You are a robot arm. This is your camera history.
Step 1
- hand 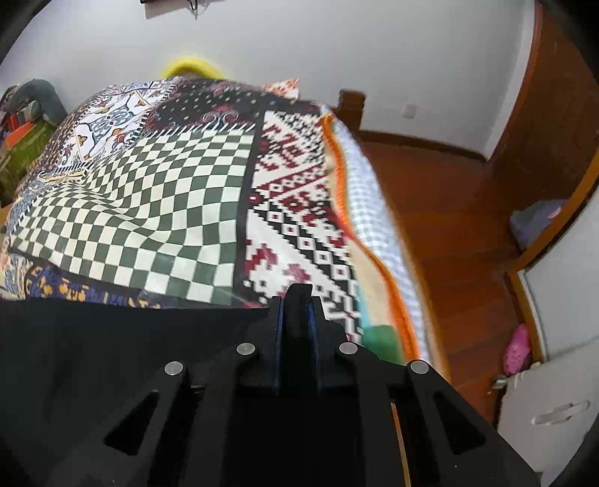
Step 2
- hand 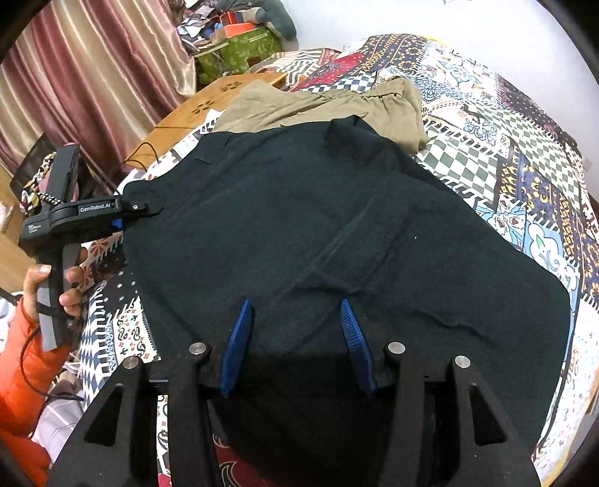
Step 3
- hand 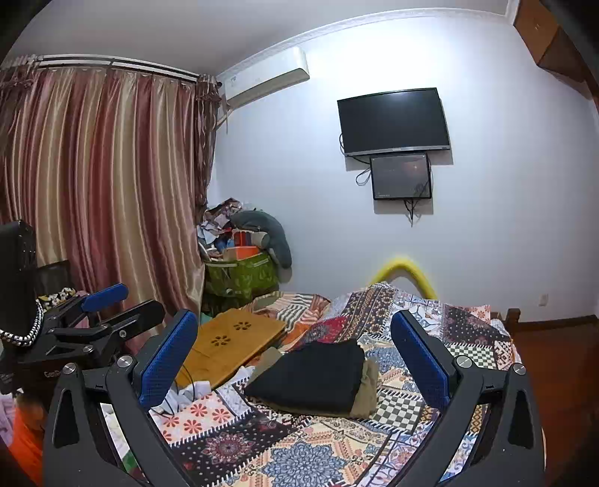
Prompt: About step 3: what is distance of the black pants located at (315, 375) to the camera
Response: about 47.1 cm

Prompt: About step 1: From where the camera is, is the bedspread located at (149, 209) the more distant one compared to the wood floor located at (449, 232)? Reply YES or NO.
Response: NO

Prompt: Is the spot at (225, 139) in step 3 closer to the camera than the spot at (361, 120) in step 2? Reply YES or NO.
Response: NO

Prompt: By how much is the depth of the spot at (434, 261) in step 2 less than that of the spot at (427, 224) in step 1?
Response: 78.3 cm

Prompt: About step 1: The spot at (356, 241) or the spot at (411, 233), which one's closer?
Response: the spot at (356, 241)

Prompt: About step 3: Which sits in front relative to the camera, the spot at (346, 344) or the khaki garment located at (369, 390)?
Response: the khaki garment located at (369, 390)

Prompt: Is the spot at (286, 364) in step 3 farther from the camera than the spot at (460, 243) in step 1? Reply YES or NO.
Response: NO

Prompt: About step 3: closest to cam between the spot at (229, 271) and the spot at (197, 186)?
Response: the spot at (229, 271)

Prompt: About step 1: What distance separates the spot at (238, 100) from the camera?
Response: about 25.7 cm

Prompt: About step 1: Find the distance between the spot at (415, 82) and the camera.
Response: about 93.7 cm

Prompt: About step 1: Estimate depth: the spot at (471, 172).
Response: about 119.6 cm

